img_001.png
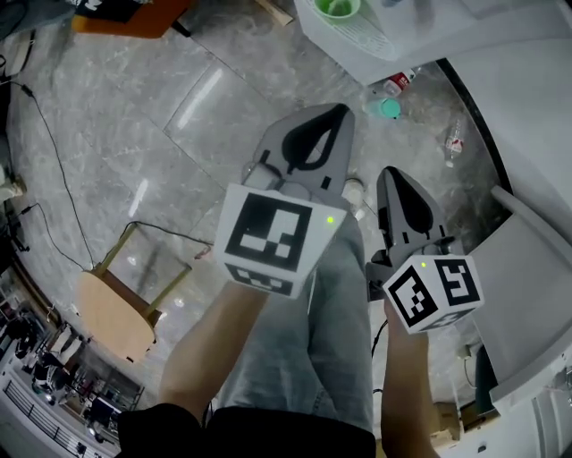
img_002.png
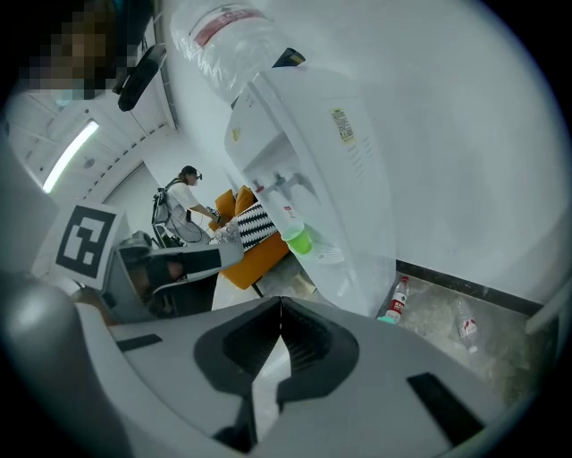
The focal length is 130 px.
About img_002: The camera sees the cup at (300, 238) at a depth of 35.0 centimeters.
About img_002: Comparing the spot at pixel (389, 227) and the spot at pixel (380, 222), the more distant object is the spot at pixel (389, 227).
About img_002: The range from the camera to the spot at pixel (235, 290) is 118.7 centimeters.
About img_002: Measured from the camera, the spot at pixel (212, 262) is 12.4 centimeters away.
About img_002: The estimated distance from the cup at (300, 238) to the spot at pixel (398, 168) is 36.6 centimeters.
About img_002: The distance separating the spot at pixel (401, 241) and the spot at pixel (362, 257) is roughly 33.0 centimeters.
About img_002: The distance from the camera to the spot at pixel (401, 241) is 45.6 centimeters.
